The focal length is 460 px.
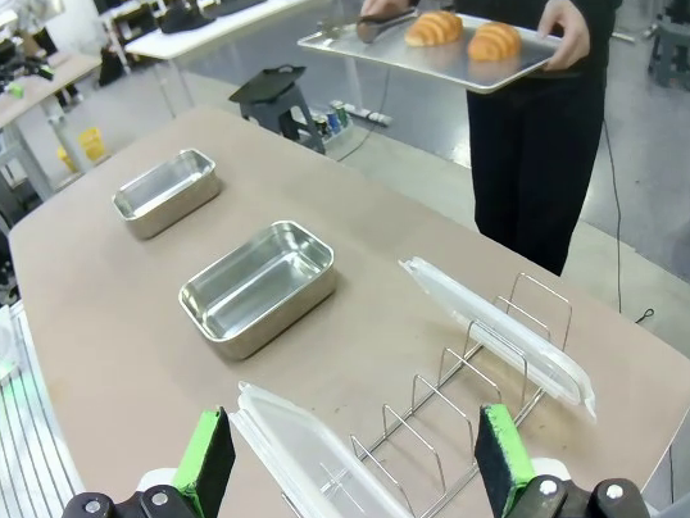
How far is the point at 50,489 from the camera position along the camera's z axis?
579 mm

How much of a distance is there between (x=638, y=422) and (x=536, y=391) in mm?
118

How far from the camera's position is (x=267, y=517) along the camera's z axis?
0.40 m

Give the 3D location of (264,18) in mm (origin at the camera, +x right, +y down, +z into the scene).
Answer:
(-313, -973, 1685)

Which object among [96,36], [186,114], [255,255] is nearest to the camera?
[255,255]

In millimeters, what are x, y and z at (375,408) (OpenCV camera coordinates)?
(32, 155, 467)

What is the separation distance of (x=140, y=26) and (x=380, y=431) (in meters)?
5.08

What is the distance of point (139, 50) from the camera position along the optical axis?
1.71 metres

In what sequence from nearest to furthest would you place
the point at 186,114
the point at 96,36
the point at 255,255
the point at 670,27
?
the point at 255,255
the point at 186,114
the point at 670,27
the point at 96,36

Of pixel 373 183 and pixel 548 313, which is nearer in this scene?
pixel 548 313

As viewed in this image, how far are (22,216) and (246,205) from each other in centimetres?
226.4

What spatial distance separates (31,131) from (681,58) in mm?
5532

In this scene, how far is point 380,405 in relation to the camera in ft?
1.53

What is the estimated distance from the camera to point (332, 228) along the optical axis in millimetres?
677

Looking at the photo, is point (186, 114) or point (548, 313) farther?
point (186, 114)

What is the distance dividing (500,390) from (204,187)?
579 millimetres

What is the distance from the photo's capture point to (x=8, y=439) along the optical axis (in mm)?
657

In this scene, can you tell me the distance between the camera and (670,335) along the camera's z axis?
4.409 feet

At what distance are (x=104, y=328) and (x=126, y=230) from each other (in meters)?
0.23

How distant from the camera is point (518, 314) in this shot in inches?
20.19

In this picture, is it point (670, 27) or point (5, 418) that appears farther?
point (670, 27)

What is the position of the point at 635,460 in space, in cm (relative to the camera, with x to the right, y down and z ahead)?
(28.7, 19.3, 36.2)

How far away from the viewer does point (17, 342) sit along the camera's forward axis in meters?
0.82
